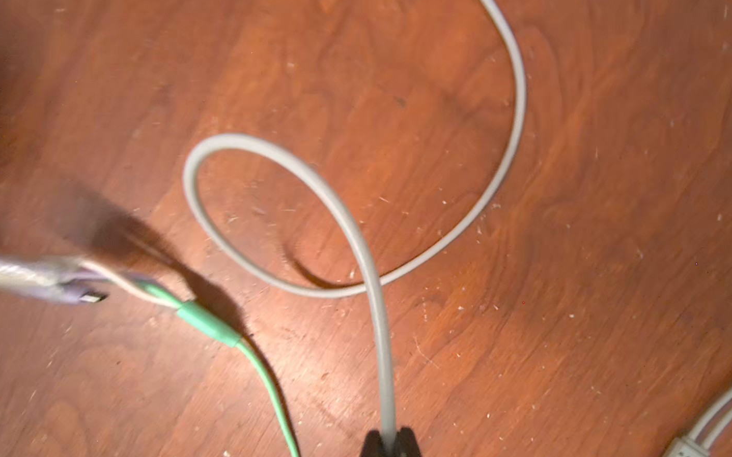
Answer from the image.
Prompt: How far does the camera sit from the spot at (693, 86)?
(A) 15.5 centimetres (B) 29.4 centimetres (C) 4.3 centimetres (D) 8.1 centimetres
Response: A

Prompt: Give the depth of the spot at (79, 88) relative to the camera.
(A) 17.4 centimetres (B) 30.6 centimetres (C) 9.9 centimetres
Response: A

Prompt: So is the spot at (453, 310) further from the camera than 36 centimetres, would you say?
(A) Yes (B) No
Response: B

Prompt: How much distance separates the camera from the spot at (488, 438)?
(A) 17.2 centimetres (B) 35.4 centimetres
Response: A

